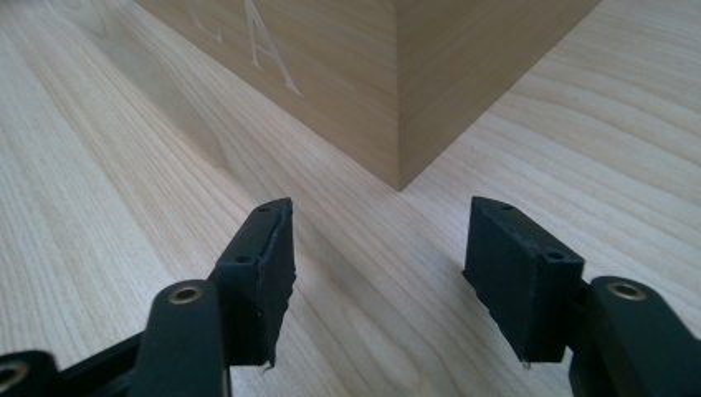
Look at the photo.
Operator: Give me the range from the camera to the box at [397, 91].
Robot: Roughly 9.1 centimetres.
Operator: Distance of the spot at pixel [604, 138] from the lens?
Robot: Roughly 13.2 centimetres.
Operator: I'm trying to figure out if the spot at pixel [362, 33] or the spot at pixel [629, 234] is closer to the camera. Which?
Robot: The spot at pixel [362, 33].
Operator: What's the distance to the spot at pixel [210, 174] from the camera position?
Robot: Roughly 14.4 centimetres.
